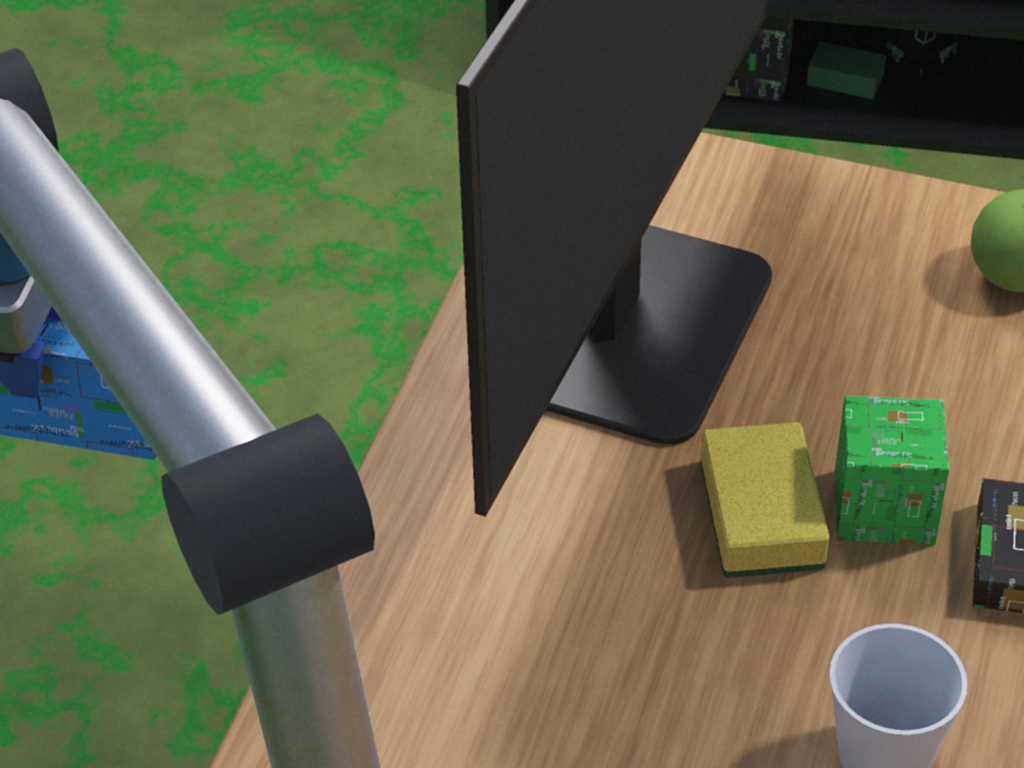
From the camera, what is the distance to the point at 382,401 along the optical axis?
8.583 feet

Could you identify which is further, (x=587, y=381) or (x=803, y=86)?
(x=803, y=86)

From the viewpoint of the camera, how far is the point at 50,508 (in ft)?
8.239

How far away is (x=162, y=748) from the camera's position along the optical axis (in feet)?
7.501

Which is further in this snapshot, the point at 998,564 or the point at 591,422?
the point at 591,422

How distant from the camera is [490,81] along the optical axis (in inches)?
50.58

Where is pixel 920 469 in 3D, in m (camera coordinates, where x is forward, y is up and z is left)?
(1.565, -0.059, -0.284)

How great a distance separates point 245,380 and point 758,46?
80.4cm

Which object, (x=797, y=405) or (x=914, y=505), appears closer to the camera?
(x=914, y=505)

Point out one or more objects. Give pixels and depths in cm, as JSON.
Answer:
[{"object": "cup", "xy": [894, 696], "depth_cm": 150.3}, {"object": "box", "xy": [891, 470], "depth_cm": 156.8}]

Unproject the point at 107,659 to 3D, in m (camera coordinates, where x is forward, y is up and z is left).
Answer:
(2.365, -0.289, 0.424)

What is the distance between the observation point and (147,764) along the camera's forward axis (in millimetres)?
2273

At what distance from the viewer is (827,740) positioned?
150.7cm

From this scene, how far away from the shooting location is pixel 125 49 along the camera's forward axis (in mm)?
3082

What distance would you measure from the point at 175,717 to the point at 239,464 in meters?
1.288

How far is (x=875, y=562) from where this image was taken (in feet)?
5.290

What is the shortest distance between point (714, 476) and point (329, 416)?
104.1 centimetres

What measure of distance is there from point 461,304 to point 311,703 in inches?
27.58
